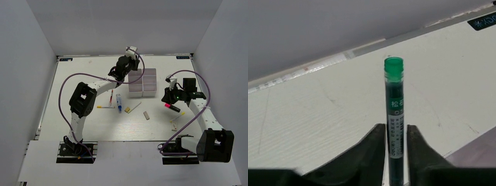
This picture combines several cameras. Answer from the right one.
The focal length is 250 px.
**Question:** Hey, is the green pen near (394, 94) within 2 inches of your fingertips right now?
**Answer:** yep

